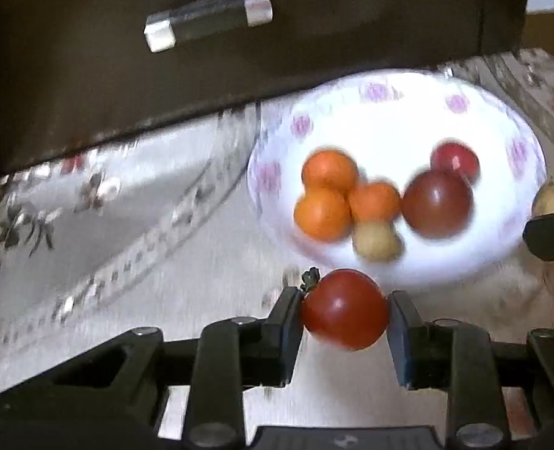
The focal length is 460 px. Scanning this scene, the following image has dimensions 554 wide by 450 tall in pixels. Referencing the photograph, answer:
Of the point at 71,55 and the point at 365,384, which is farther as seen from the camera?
the point at 71,55

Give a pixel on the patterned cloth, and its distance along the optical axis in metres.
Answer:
[96,247], 0.300 metres

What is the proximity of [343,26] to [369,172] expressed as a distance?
0.122m

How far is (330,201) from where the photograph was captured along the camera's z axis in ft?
0.800

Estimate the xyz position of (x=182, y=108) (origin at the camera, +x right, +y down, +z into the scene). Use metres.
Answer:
(-0.078, -0.092, 0.354)

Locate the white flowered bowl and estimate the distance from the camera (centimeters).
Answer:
[521, 149], 25.0 centimeters

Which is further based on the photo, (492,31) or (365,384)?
(492,31)

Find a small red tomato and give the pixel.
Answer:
[346,308]

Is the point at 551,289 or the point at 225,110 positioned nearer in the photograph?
the point at 551,289

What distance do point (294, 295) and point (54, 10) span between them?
27.1 cm

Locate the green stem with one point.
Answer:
(309, 278)

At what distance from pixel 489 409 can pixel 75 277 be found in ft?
0.920

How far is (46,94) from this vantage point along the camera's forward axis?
1.045 ft

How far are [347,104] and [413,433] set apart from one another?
28.3 cm

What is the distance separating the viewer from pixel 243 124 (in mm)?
346

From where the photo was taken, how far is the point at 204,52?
0.320m

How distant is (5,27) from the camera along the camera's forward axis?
10.59 inches

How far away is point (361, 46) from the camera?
13.22 inches

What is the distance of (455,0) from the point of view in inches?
12.36

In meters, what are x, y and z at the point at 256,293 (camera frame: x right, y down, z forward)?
(-0.012, 0.039, 0.258)

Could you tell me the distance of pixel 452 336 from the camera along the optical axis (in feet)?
0.325
